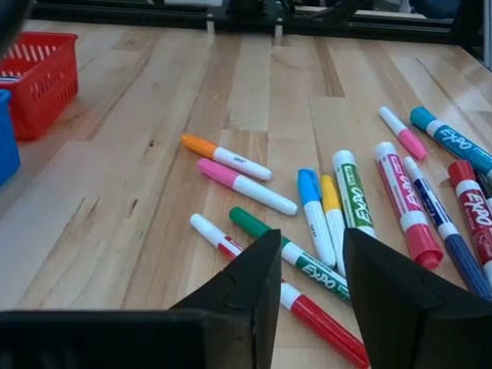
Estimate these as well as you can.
With left and right reversed by mistake, which of the green Expo marker @ <247, 221> or the yellow marker @ <329, 191> would be picked as 'the one on the left'?
The yellow marker
If this photo is mirrored horizontally, which side of the green Expo marker @ <247, 221> will the yellow marker @ <329, 191> be on, right or left?
Left
